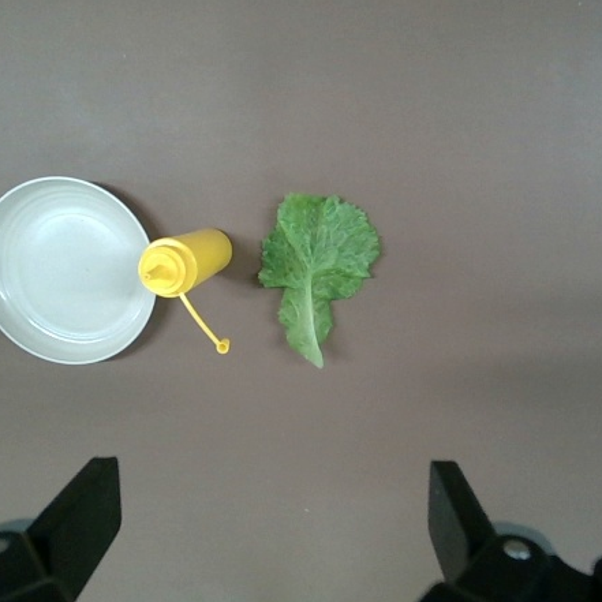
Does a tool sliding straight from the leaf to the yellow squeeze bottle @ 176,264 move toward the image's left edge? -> yes
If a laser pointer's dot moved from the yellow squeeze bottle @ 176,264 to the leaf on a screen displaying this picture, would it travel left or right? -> right
